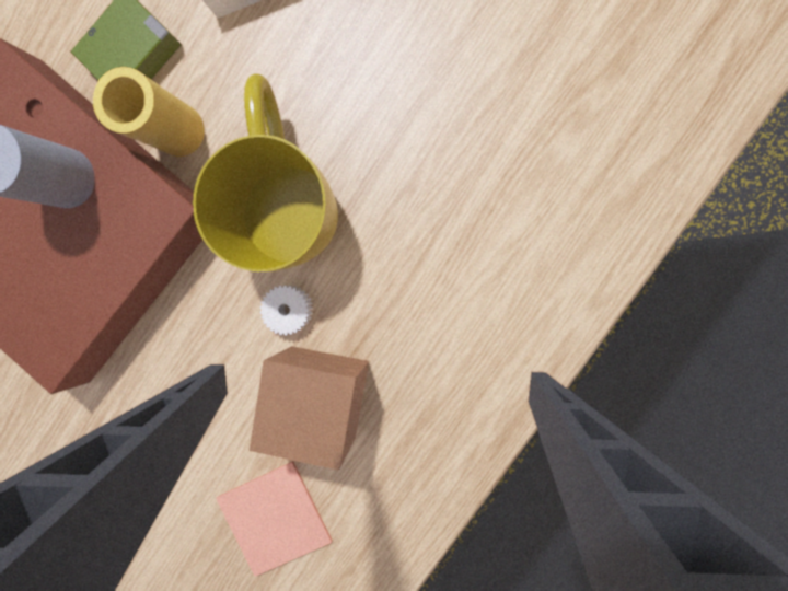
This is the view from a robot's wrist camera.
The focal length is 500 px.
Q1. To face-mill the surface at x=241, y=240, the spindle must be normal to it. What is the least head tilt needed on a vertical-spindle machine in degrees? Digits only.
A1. 82

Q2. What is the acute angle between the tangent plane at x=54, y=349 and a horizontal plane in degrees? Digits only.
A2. 0

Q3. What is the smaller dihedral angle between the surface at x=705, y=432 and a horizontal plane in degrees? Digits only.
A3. 90

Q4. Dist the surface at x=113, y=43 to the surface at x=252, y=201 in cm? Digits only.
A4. 12.5

